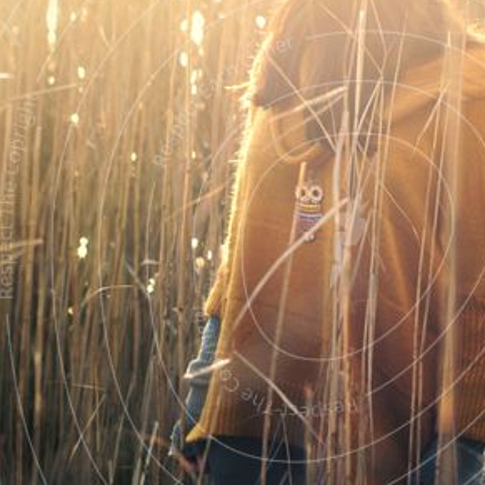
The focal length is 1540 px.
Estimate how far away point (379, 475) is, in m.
2.511
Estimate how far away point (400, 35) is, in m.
2.471
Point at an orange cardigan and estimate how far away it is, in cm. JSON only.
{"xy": [374, 272], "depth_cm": 248.3}
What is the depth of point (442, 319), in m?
2.483
